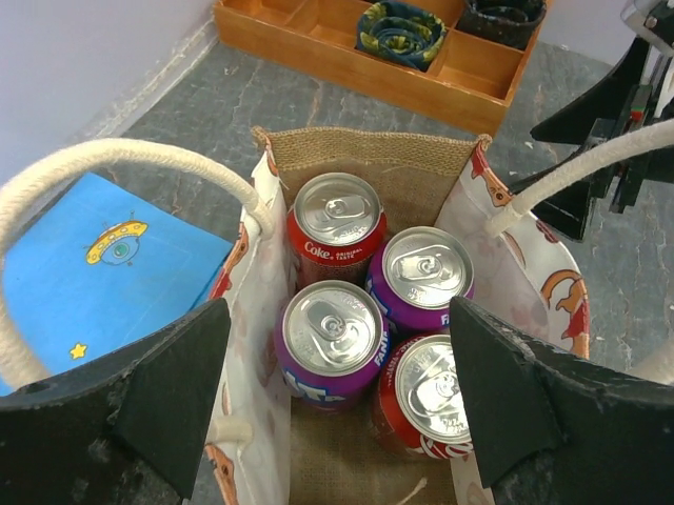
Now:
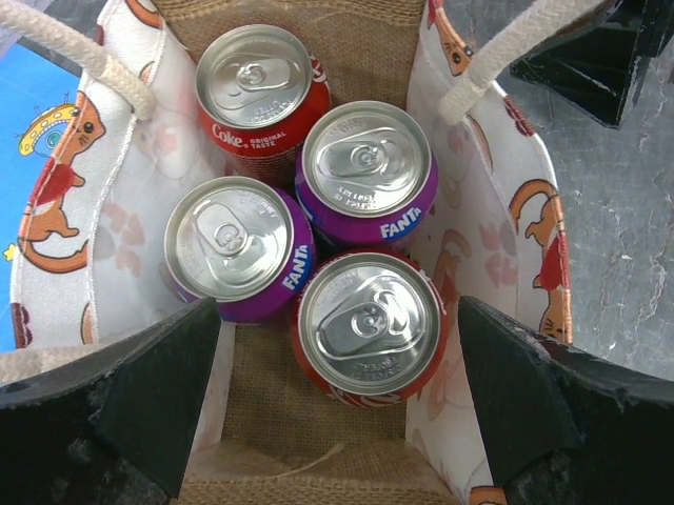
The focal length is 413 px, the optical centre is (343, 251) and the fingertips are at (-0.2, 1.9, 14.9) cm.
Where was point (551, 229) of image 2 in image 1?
[577, 300]
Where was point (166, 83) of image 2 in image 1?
[275, 213]
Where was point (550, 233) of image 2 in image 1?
[576, 303]
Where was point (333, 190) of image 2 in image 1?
[406, 290]
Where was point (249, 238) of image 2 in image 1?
[347, 326]
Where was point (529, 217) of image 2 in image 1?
[559, 295]
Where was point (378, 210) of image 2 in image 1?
[439, 304]
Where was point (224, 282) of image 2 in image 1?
[331, 361]
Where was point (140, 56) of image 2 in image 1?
[267, 195]
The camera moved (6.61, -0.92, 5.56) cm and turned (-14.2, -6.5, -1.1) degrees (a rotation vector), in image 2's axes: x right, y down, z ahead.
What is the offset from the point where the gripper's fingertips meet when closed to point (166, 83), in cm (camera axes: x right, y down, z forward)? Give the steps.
Same point in image 1: (275, 213)
Lens distortion: small
With the camera's turn undone = (275, 213) rotated by (14.2, 6.5, 1.1) degrees = (322, 105)
Shift in x = 322 − 166 = 156 px
Pixels from centre = 322 − 343 = -21 px
Depth = (focal length × move right − pixels from centre × move ahead) / shift = (413 × 6.61 − (-21) × 5.56) / 156 = (2729.93 − (-116.76)) / 156 = 2846.69 / 156 = 18.2 cm
Right of the camera ≈ -7.9 cm
Down from the camera ≈ -7.6 cm
From the fingertips = (right, down, depth) − fingertips = (-7.9, -7.6, 18.2) − (-0.2, 1.9, 14.9) = (-7.7, -9.5, 3.3) cm
Is that point where the fingertips would close? no
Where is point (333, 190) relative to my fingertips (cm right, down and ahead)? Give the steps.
Same point in image 1: (406, 290)
Lens distortion: small
With the camera's turn undone = (406, 290) rotated by (14.2, 6.5, 1.1) degrees = (456, 188)
Shift in x = 456 − 333 = 123 px
Pixels from centre = 456 − 343 = 113 px
Depth = (focal length × move right − pixels from centre × move ahead) / shift = (413 × 6.61 − 113 × 5.56) / 123 = (2729.93 − 628.28) / 123 = 2101.65 / 123 = 17.1 cm
Right of the camera = (x − centre x) × depth / focal length = (333 − 343) × 17.1 / 413 = -0.4 cm
Down from the camera = (y − centre y) × depth / focal length = (190 − 251) × 17.1 / 413 = -2.5 cm
From the fingertips = (right, down, depth) − fingertips = (-0.4, -2.5, 17.1) − (-0.2, 1.9, 14.9) = (-0.2, -4.4, 2.2) cm
Is that point where the fingertips would close? no
